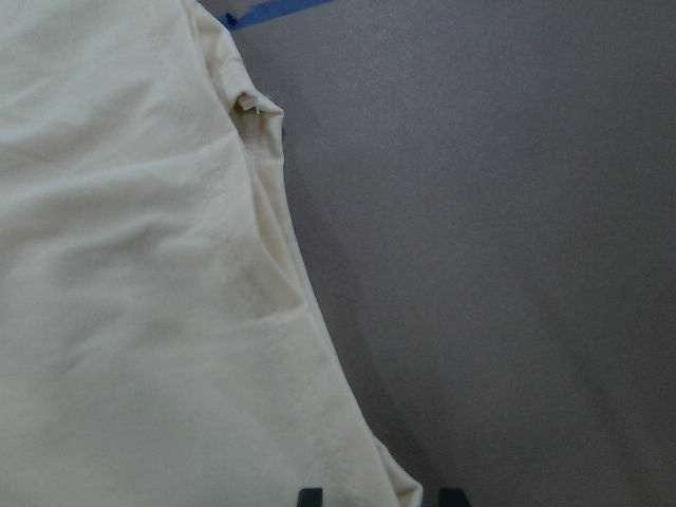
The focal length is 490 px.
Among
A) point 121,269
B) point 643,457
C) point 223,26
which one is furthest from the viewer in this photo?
point 223,26

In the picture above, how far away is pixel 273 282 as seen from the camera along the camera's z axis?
0.174 m

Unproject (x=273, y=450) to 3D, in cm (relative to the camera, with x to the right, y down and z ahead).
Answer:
(-2.2, 6.7, 16.5)

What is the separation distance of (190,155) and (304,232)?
0.055 meters

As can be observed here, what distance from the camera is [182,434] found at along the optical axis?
0.167 m

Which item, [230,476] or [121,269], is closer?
[230,476]

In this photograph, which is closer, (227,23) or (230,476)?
(230,476)

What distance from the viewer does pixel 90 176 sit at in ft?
0.634

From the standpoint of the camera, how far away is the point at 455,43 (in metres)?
0.210

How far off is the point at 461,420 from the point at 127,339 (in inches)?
4.80

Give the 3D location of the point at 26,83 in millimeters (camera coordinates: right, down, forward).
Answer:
(-134, -72, 209)

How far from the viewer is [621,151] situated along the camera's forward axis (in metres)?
0.191

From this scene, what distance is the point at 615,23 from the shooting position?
20.7 cm

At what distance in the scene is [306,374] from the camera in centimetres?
17.2

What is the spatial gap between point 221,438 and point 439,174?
0.416ft

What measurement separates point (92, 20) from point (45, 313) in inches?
5.28

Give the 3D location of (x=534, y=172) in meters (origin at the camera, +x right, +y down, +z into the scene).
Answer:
(0.077, -0.031, 0.191)

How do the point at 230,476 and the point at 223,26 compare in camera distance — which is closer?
the point at 230,476

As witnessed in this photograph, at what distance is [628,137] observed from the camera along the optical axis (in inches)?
7.56

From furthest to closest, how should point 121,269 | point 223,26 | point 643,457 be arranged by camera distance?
point 223,26, point 121,269, point 643,457

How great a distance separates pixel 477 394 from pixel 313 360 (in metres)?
0.058

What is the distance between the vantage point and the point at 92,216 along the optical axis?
18.9 cm

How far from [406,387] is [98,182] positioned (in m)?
0.142
